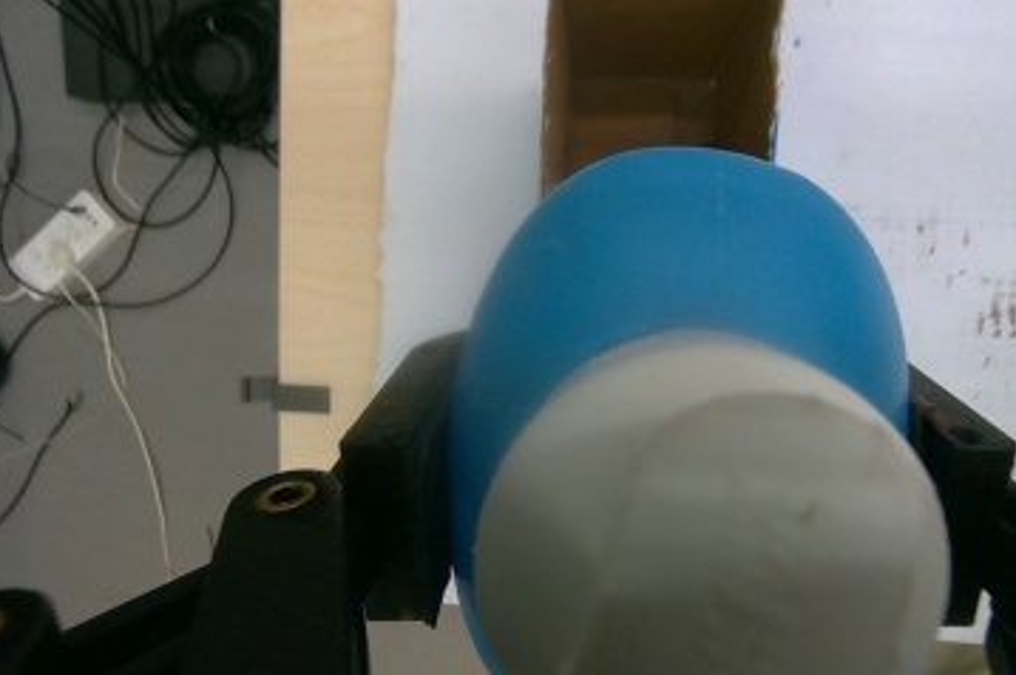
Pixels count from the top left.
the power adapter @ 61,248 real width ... 10.0 centimetres.
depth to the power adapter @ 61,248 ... 111.8 centimetres.
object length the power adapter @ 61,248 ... 20.3 centimetres.
